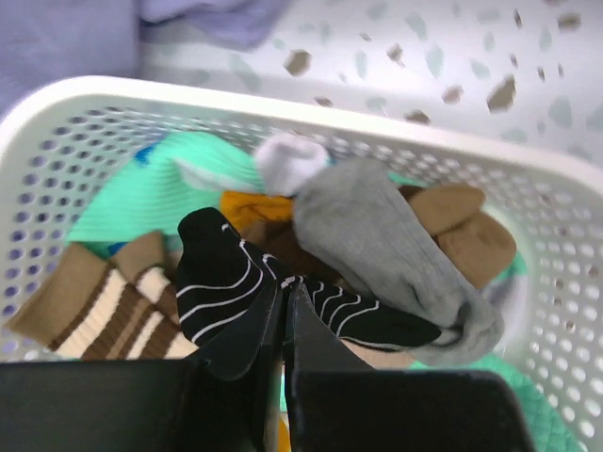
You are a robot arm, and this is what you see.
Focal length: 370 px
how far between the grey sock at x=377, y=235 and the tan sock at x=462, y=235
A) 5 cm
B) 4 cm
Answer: A)
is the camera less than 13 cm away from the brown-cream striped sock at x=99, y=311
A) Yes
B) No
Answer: B)
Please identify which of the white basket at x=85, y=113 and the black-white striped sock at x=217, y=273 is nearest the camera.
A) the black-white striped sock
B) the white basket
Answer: A)
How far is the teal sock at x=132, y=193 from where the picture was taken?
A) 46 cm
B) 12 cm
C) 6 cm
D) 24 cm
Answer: D)
